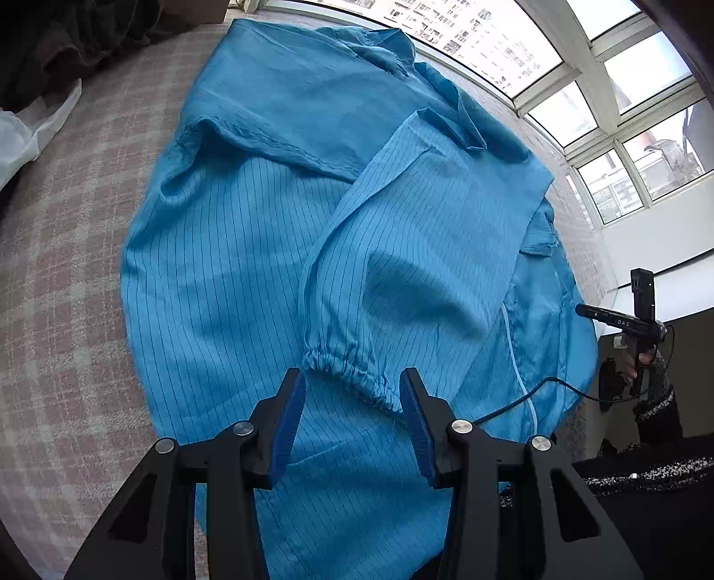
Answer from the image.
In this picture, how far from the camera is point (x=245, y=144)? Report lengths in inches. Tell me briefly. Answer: About 5.7 inches.
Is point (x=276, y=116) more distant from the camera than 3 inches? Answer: Yes
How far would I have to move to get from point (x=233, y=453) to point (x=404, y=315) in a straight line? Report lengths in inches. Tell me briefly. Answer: Somewhere around 5.6 inches.
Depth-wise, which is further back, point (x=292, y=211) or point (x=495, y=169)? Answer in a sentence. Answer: I think point (x=495, y=169).
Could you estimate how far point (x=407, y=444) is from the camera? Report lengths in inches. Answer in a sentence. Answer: The depth is 6.0 inches.
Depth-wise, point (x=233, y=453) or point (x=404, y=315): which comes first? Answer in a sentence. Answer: Pretty sure it's point (x=233, y=453).
